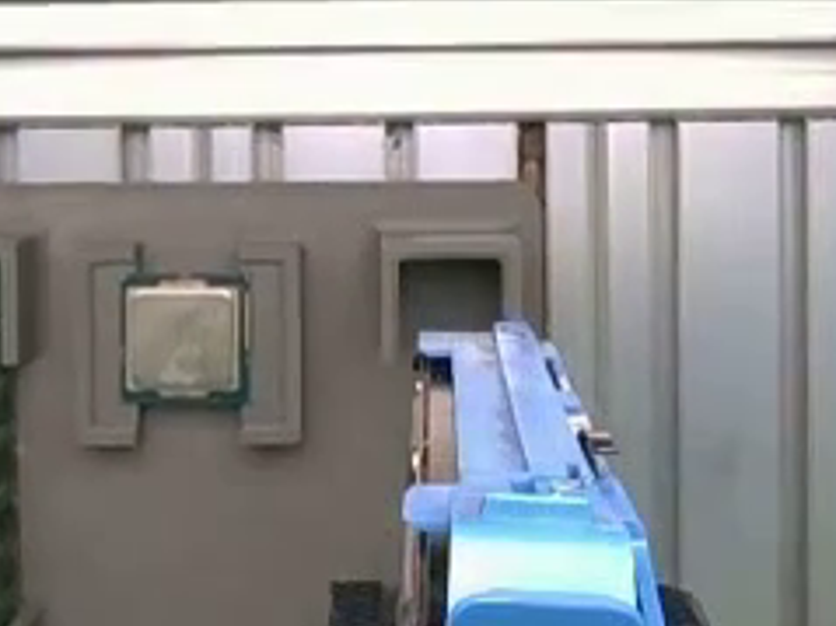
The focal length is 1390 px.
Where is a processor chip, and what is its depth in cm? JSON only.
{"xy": [187, 319], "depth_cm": 39.6}
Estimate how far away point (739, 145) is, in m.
0.420
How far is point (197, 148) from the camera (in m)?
0.414
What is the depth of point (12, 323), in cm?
38.4
